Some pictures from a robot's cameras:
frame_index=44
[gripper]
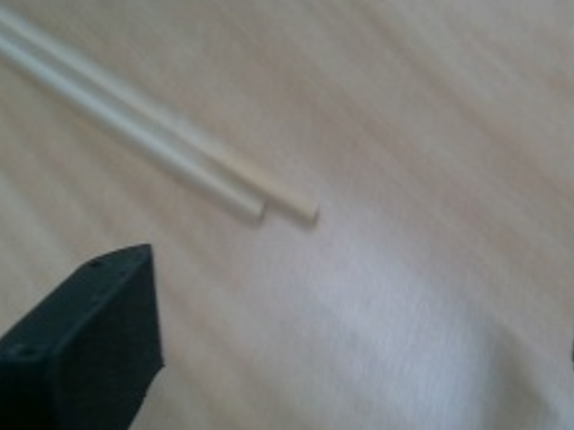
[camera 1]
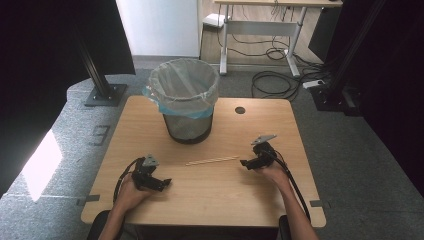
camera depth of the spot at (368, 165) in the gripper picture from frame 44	142 mm
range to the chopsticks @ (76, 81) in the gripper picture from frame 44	162 mm
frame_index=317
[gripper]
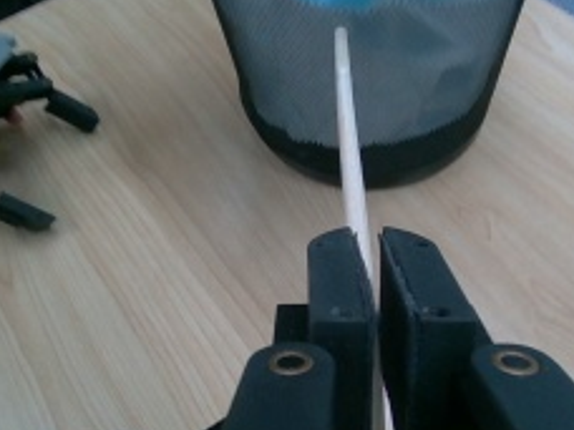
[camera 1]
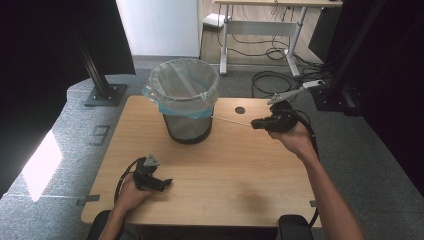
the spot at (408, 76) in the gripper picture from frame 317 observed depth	315 mm
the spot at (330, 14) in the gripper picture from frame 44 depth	167 mm
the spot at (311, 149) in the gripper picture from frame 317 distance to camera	387 mm
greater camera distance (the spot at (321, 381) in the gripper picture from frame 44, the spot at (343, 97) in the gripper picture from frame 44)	the spot at (343, 97) in the gripper picture from frame 44
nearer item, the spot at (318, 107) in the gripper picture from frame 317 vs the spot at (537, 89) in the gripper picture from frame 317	the spot at (318, 107) in the gripper picture from frame 317
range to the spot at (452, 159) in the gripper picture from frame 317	393 mm
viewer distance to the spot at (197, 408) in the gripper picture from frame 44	118 mm
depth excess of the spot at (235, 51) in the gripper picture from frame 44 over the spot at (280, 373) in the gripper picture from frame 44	43 mm
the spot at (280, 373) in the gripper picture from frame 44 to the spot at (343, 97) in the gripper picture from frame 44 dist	77 mm
